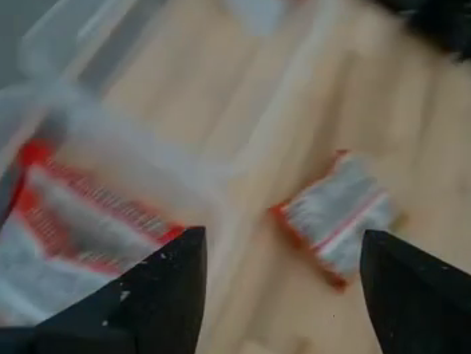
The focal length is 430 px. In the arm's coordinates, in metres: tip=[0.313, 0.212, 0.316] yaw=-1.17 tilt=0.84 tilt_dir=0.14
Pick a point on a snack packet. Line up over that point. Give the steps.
Snack packet: at (343, 205)
Going straight down, the gripper lands at: (167, 348)
Error right in the image ~ 0.173 m
Error up in the image ~ 0.144 m
Image right, in the arm's axes = (cos(yaw), sin(yaw)) = (cos(-1.17), sin(-1.17)) = (0.390, -0.921)
Image up, in the arm's axes = (-sin(yaw), cos(yaw)) = (0.921, 0.390)
Move = error right * image right + error up * image up = 0.173 * (0.390, -0.921) + 0.144 * (0.921, 0.390) = (0.200, -0.103) m
Goal = tip + move = (0.313, 0.212) + (0.200, -0.103) = (0.513, 0.109) m
Distance to move = sqrt(0.200**2 + (-0.103)**2) = 0.225 m
Lined up before the move (within 0.02 m)? 0.225 >= 0.02, so no
